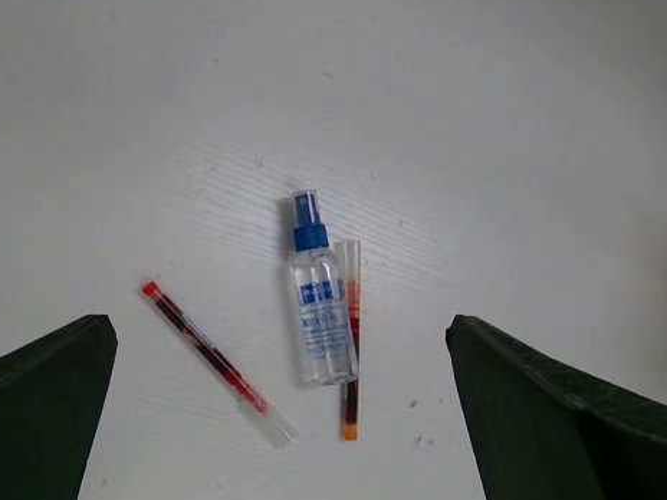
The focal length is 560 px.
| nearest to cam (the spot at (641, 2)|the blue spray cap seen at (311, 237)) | blue spray cap seen at (311, 237) |
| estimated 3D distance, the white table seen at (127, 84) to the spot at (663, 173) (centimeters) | 50 |
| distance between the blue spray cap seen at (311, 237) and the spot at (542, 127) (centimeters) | 25 |
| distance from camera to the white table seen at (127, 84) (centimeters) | 35 |
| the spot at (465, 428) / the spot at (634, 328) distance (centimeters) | 21 |
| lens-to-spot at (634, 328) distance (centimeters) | 53 |
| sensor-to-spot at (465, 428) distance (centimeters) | 44 |
